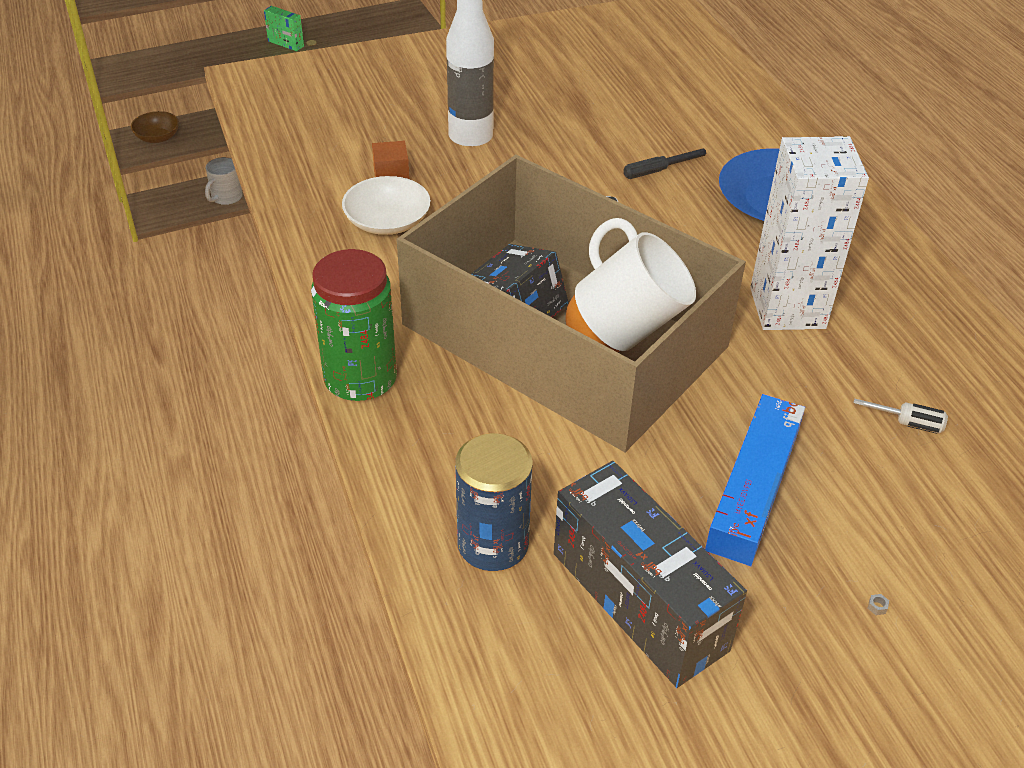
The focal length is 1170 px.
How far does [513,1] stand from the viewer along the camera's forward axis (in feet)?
11.771

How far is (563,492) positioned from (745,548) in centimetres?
18.2

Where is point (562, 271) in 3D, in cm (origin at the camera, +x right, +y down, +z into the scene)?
(5.9, -13.1, 136.2)

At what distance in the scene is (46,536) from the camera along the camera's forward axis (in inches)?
83.62

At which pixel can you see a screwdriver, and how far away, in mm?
(658, 164), 1498 mm

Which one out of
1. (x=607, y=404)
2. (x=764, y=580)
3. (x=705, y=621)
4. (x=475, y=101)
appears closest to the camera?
(x=705, y=621)

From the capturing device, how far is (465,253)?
52.19 inches

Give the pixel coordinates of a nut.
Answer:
(880, 600)

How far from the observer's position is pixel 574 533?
102.2 cm

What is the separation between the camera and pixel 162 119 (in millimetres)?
2706

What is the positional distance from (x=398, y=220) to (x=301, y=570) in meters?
0.878

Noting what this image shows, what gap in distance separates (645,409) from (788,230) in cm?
24.2

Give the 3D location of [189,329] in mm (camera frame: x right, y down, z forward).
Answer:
(-696, -118, 2520)

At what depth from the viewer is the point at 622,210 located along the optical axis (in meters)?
1.260

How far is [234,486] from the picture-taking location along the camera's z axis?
87.18 inches

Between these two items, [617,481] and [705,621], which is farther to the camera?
[617,481]

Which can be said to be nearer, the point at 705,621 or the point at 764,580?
the point at 705,621

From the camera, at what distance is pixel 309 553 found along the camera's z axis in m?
2.107

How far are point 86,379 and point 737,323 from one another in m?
1.578
